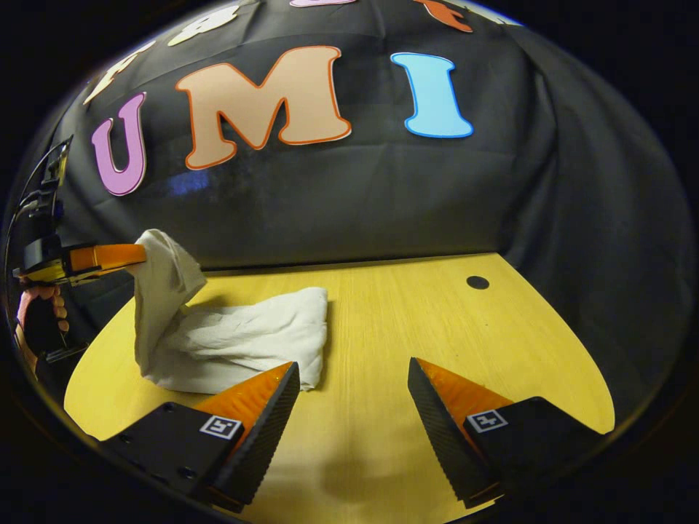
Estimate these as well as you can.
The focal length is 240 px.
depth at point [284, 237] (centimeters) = 50.9
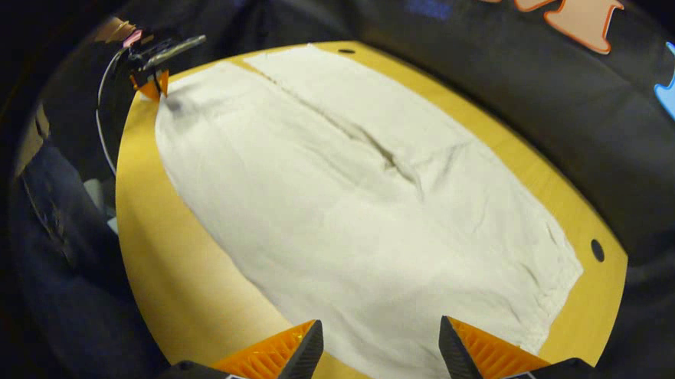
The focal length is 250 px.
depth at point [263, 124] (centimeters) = 35.5
